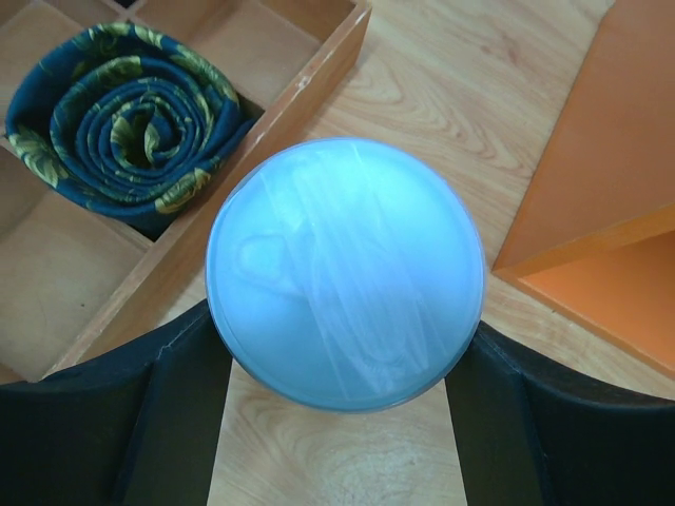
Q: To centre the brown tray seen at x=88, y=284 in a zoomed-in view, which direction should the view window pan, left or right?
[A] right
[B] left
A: [B]
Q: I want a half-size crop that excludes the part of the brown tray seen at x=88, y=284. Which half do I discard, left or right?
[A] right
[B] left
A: [B]
